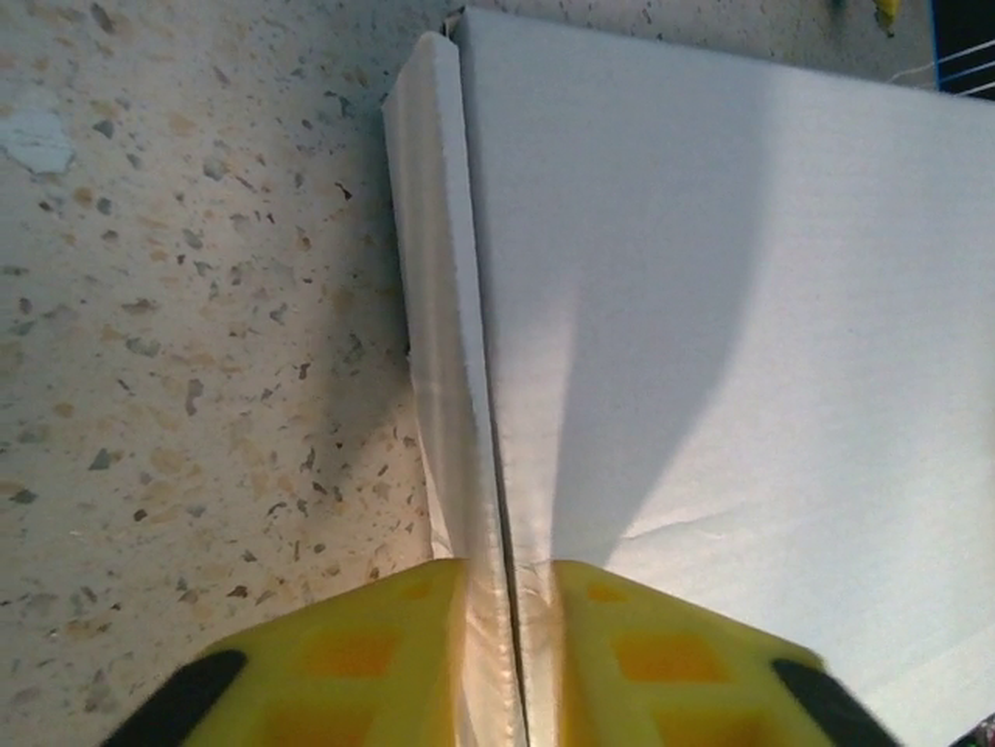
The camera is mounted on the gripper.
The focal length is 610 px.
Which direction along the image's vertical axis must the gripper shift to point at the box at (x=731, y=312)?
Should be up.
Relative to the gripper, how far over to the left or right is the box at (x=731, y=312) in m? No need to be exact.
Roughly 0.05 m to the right.
